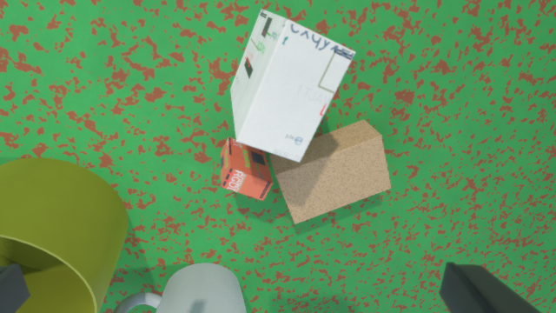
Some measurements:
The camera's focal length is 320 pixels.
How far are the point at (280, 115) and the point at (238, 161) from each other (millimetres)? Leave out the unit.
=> 80
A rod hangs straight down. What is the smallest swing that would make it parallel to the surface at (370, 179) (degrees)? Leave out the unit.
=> 90
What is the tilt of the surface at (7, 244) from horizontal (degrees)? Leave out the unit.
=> 0
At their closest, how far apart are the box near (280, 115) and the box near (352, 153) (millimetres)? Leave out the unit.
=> 39
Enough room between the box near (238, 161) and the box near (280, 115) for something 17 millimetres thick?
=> yes
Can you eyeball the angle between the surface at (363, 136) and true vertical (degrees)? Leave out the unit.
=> 0
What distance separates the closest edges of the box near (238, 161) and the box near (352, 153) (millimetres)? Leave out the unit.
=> 6
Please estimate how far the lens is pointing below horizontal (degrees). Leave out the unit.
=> 62
